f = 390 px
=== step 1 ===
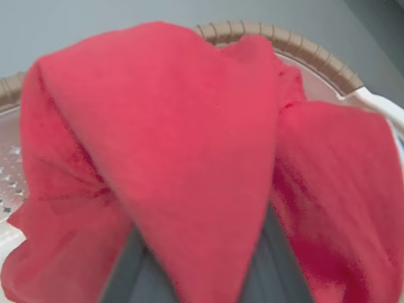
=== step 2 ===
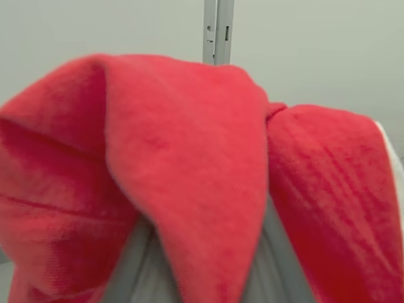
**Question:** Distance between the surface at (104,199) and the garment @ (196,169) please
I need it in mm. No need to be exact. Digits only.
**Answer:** 26

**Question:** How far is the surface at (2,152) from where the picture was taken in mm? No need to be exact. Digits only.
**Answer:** 81

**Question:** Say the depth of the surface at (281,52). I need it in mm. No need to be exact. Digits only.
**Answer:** 1007

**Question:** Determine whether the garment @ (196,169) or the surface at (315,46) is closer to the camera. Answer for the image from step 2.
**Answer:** garment @ (196,169)

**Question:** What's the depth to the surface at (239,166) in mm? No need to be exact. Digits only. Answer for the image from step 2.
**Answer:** 76

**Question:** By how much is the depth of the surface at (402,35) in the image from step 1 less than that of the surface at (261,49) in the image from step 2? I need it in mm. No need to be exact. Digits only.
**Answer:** 541

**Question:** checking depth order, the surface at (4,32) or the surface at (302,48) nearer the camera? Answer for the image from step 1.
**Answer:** surface at (302,48)

